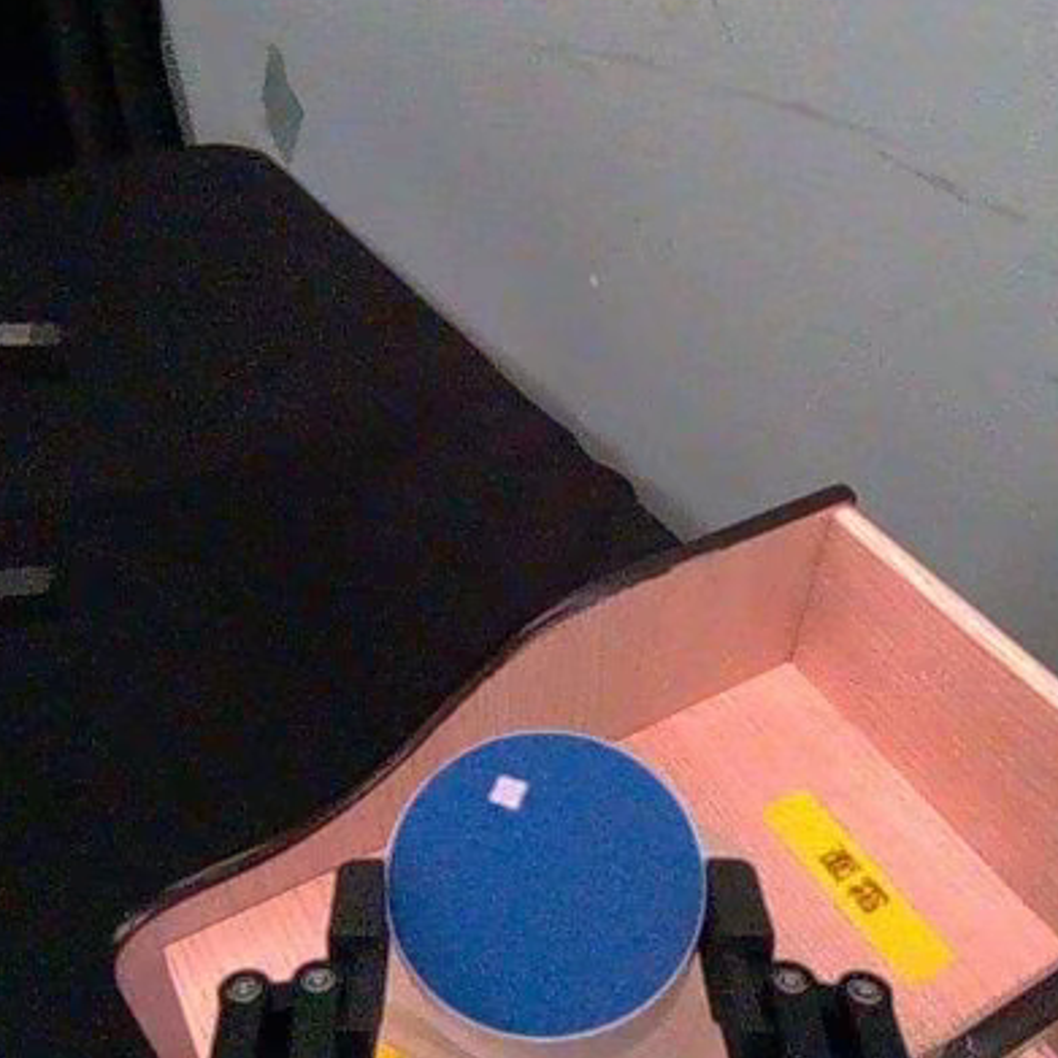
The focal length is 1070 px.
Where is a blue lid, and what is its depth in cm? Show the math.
Position in the image: (547, 888)
Edge pixels: (388, 886), (704, 886)
Apparent span = 704 - 388 = 316 px
Actual span: about 4.5 cm
Distance from the camera = focal length * actual span / apparent span = 1070 * 4.5 / 316 = 15.2 cm
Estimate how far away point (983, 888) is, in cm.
23.6
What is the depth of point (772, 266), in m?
0.351
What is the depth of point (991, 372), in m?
0.291
